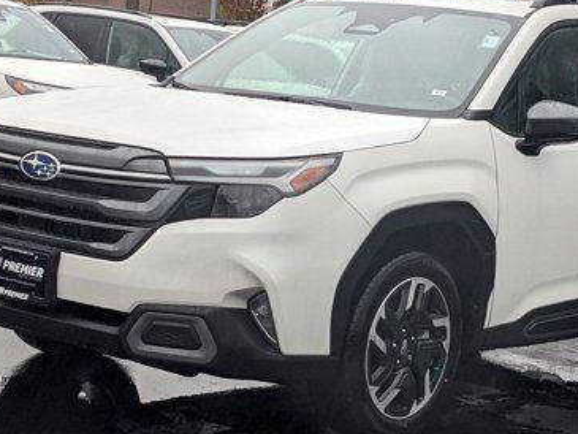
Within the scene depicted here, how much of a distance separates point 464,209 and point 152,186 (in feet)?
4.49

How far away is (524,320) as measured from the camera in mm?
6606

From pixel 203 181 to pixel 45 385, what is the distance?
4.93 feet

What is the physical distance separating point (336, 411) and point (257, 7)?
3352 centimetres

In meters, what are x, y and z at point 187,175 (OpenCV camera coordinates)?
(-0.36, -0.15, 5.54)

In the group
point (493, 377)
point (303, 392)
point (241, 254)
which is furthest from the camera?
point (493, 377)

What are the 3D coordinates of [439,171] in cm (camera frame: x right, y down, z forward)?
(59, -18, 610)

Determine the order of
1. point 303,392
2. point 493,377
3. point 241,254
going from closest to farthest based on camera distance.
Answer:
point 241,254
point 303,392
point 493,377

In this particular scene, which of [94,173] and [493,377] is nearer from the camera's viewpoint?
[94,173]

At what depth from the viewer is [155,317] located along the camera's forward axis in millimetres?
5502

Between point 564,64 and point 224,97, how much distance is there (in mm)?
1588

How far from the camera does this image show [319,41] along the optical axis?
7.13m

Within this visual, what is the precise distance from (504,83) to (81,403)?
221 centimetres

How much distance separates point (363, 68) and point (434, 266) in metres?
1.10

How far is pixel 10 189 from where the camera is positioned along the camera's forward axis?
232 inches

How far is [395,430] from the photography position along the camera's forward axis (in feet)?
19.9

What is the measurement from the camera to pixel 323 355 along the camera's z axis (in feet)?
18.6

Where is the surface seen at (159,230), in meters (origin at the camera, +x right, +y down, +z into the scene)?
(-0.46, 0.05, 5.51)

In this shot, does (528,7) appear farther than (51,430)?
Yes

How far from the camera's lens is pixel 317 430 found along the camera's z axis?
6250 millimetres

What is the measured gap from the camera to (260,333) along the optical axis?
5.53 metres

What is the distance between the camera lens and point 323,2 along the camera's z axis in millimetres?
7594
